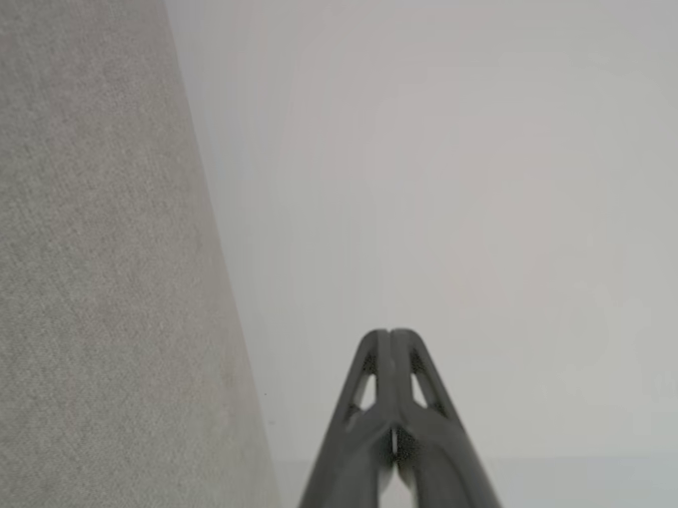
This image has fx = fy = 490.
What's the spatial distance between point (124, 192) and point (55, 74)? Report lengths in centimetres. 6.2 cm
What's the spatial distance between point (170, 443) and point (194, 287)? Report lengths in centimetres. 9.6 cm
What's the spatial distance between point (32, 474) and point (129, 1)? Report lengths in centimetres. 23.4 cm
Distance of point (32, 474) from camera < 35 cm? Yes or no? yes
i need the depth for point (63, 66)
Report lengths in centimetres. 21.8 cm
